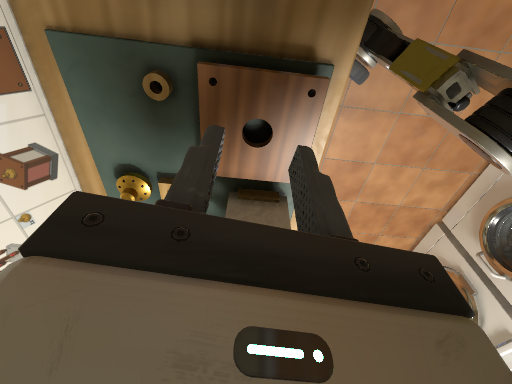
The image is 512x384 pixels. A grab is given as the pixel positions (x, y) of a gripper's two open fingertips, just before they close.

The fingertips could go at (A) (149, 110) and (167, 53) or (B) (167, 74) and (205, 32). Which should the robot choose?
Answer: A

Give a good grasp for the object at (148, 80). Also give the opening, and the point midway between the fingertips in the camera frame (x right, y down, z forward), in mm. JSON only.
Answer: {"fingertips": [[142, 63], [175, 102]], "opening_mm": 54, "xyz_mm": [-122, -137, 298]}

